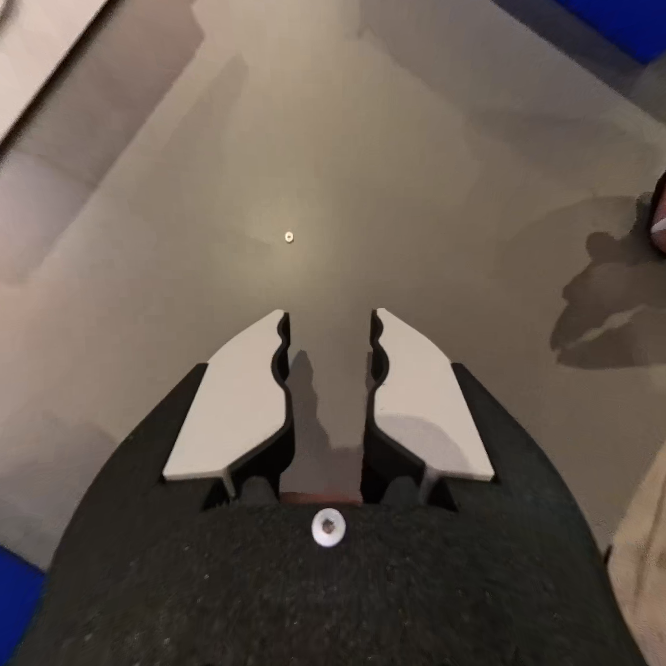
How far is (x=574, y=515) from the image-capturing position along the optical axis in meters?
0.054

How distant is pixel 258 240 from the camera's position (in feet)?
0.644

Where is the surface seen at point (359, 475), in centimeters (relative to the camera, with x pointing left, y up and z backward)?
(-1.8, -9.9, -19.5)

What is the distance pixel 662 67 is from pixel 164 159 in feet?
1.269

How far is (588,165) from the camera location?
0.701ft

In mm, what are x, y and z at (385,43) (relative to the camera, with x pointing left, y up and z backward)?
(-39, 214, -207)

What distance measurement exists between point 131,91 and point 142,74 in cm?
1.4

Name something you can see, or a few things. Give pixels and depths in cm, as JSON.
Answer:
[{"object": "small metal nut", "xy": [288, 237], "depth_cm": 19.8}]

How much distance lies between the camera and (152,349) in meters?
0.189

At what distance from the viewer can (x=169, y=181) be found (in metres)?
0.193

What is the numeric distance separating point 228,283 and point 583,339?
0.862ft

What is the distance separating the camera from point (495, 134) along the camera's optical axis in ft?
0.688

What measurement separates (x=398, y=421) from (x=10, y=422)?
0.833 ft

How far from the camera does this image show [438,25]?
21.0cm

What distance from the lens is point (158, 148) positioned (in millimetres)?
193

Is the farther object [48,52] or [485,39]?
[485,39]

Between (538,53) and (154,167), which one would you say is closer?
(154,167)
